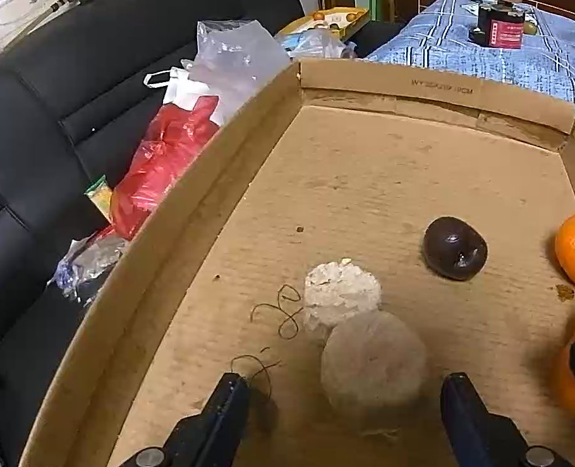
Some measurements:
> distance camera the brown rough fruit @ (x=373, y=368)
99 mm.
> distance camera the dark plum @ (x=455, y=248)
141 mm.
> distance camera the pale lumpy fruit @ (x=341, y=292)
129 mm.
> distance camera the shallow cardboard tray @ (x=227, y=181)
194 mm.
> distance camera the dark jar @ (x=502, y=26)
350 mm.
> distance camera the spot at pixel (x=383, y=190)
198 mm.
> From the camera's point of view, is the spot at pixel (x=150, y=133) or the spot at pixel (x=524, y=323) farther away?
The spot at pixel (x=150, y=133).
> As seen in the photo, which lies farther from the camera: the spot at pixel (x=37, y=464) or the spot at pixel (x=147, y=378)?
The spot at pixel (x=147, y=378).
